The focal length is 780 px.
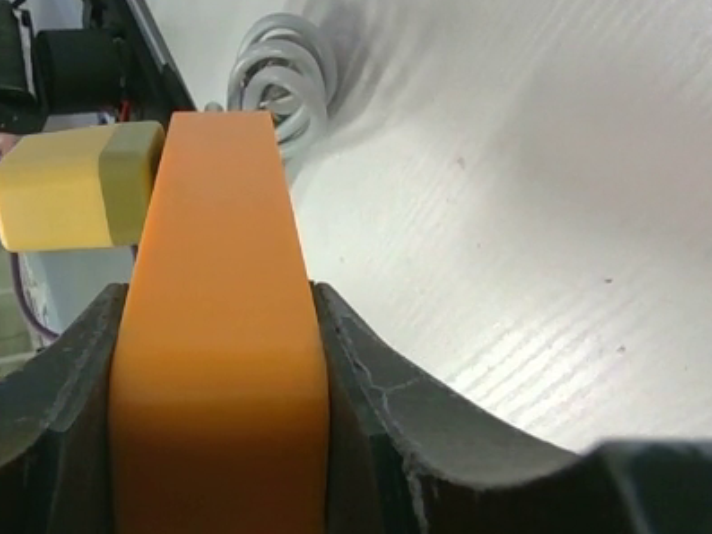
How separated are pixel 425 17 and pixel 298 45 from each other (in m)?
0.071

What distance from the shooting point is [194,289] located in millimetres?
125

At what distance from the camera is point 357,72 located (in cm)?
33.1

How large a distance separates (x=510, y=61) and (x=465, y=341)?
105 mm

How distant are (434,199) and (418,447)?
0.235 meters

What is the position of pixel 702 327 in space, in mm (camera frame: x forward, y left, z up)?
(226, -91, -15)

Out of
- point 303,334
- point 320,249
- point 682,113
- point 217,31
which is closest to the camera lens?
point 303,334

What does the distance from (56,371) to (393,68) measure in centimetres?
24.1

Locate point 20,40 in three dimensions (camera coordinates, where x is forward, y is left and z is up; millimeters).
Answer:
(474, 220, 149)

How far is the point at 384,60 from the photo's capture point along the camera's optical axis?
1.031ft

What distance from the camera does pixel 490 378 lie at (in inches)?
11.66

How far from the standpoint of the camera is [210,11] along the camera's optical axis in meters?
0.437

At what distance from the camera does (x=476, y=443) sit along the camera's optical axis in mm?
78

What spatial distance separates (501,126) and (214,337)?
18.3cm

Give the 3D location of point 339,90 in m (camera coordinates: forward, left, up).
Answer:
(0.344, 0.008, 0.079)

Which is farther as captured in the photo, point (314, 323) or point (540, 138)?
point (540, 138)

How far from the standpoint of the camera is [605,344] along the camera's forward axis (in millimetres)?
252

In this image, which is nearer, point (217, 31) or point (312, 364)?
point (312, 364)

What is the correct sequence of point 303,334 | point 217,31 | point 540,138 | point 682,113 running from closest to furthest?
point 303,334, point 682,113, point 540,138, point 217,31

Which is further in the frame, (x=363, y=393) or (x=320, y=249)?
(x=320, y=249)

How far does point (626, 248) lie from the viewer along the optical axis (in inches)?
9.44

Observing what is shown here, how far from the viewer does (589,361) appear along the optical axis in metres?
0.258
